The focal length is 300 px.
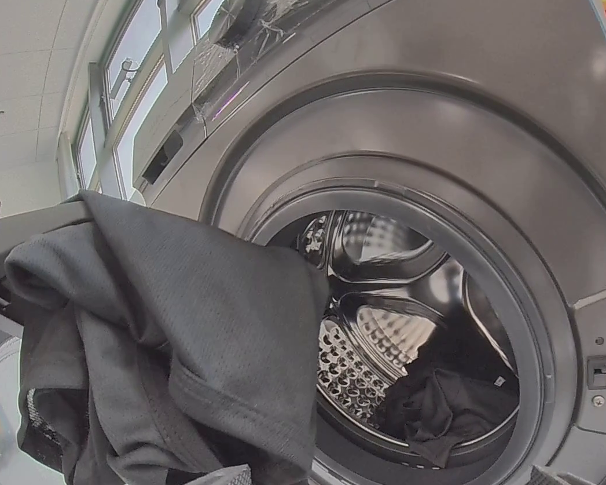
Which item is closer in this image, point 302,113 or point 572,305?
point 572,305

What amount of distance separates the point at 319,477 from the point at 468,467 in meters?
0.197

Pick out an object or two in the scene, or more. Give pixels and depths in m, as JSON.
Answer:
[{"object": "garment", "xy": [172, 324], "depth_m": 0.109}]

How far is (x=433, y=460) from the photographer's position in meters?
0.244

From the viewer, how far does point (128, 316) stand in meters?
0.125

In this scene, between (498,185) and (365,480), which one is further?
(365,480)

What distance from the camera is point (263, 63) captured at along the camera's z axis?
9.43 inches

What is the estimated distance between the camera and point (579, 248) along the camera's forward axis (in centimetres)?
11.7

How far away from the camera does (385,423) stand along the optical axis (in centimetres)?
34.7

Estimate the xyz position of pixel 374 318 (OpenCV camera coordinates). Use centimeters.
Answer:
(14.1, 15.1, 57.9)

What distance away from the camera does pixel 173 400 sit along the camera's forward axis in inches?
4.51

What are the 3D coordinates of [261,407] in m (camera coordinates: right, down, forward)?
(-0.018, 0.060, 0.103)

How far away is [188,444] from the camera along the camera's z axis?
0.107 metres

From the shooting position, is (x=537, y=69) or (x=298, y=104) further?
(x=298, y=104)

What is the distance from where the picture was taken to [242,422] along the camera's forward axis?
9.8cm

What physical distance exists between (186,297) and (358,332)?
541 mm

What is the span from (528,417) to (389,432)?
240mm

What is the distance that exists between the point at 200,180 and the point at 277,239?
0.119 m
